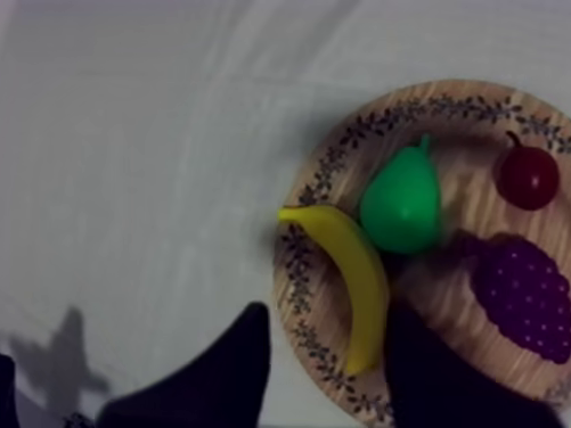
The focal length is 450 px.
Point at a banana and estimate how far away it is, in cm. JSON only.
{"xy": [350, 279], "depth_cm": 34.1}
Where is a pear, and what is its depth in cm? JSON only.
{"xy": [402, 205], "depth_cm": 31.9}
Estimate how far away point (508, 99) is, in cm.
34.0
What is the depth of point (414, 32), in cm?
37.2
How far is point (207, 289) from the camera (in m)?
0.41
